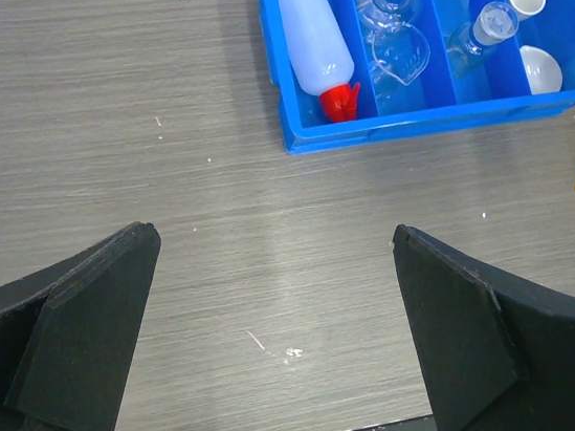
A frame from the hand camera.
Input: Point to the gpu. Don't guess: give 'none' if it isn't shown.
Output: none
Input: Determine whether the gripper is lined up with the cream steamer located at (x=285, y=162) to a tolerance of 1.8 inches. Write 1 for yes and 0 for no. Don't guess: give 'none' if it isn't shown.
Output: none
